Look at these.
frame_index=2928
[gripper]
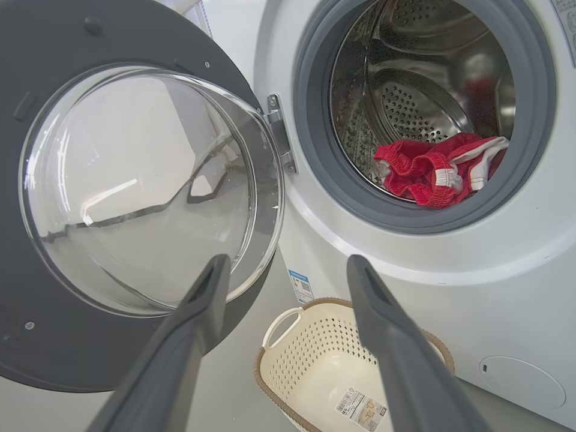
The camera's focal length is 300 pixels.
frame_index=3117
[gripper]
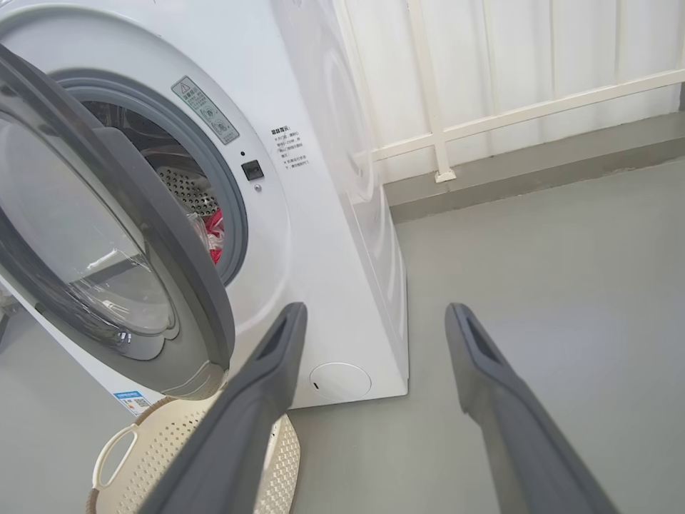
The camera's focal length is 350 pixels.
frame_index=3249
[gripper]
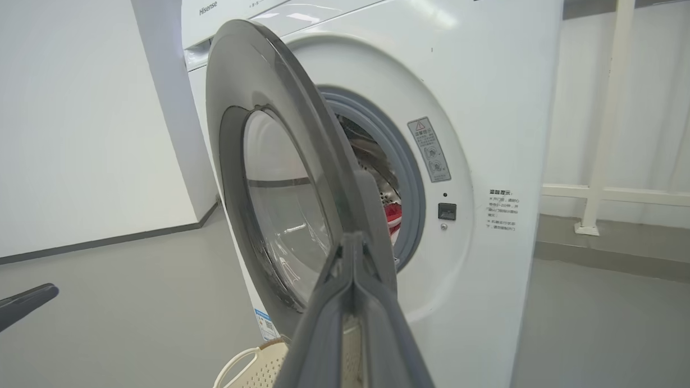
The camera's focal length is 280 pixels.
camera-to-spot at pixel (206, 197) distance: 1822 mm.
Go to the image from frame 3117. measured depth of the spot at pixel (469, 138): 1169 mm.
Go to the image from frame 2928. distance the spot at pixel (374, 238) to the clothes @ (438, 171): 141 mm.
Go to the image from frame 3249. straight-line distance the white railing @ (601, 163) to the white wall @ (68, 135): 2327 mm.
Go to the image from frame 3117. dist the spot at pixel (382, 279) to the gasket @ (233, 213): 233 mm.
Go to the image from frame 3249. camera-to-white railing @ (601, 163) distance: 796 mm.
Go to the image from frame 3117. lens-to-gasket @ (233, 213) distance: 453 mm.
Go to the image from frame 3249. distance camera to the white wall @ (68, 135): 1406 mm.
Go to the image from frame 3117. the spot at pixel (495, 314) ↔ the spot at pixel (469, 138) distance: 717 mm.
